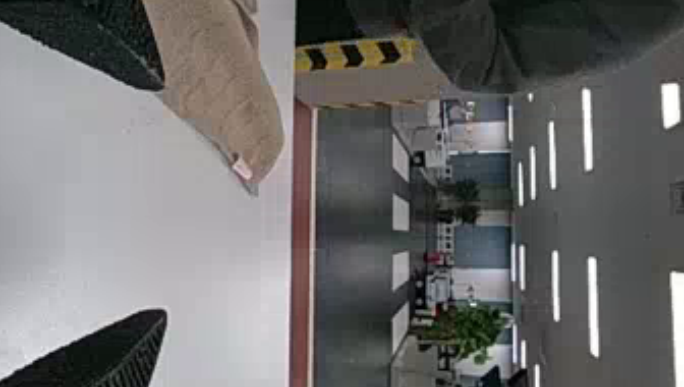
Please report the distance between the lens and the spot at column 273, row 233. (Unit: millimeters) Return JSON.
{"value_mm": 548}
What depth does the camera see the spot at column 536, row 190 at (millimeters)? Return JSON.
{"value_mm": 7790}
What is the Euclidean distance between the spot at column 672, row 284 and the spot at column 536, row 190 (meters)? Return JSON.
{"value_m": 4.374}
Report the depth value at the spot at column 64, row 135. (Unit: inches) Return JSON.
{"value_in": 10.3}
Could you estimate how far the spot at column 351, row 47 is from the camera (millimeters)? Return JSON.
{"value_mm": 2245}
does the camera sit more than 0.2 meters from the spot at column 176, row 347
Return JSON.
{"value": true}
